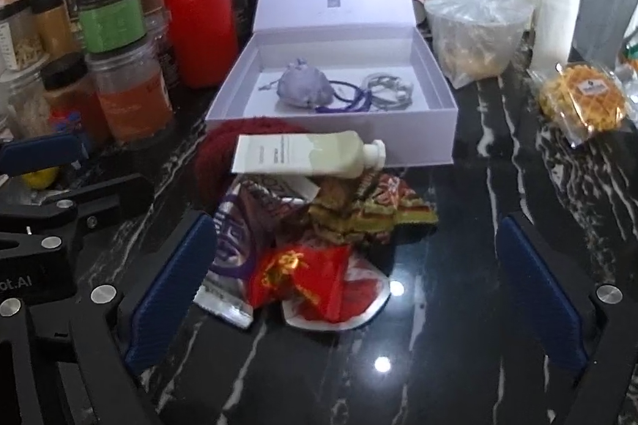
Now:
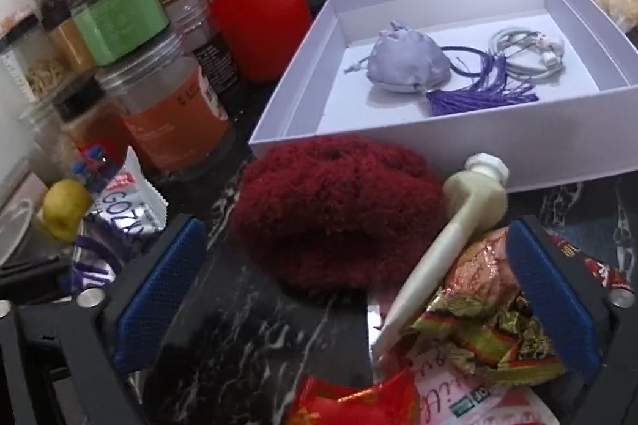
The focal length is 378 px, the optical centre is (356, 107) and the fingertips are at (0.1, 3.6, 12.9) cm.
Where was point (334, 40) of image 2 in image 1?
[254, 65]
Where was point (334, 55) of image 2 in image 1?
[252, 76]
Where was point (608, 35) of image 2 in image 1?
[439, 84]
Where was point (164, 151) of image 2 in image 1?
[128, 125]
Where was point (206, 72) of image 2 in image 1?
[163, 73]
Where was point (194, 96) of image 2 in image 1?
[156, 88]
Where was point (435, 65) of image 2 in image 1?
[323, 91]
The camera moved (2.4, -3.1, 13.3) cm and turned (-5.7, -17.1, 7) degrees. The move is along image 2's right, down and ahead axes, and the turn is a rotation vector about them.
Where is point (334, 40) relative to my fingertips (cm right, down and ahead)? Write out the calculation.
Match in image 1: (254, 65)
Lens distortion: too large to triangulate
Estimated depth ≈ 35.5 cm
Right of the camera = (x − centre x) × depth / focal length = (334 − 356) × 35.5 / 378 = -2.1 cm
Down from the camera = (y − centre y) × depth / focal length = (40 − 107) × 35.5 / 378 = -6.3 cm
Offset = (right, down, depth) − fingertips = (-2.1, -6.3, 35.5) − (0.1, 3.6, 12.9) = (-2.2, -9.9, 22.6) cm
Between the fingers? no
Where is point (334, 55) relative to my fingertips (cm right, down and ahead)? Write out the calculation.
Match in image 1: (252, 76)
Lens distortion: too large to triangulate
Estimated depth ≈ 34.7 cm
Right of the camera = (x − centre x) × depth / focal length = (334 − 356) × 34.7 / 378 = -2.0 cm
Down from the camera = (y − centre y) × depth / focal length = (55 − 107) × 34.7 / 378 = -4.8 cm
Offset = (right, down, depth) − fingertips = (-2.0, -4.8, 34.7) − (0.1, 3.6, 12.9) = (-2.1, -8.4, 21.8) cm
Between the fingers? no
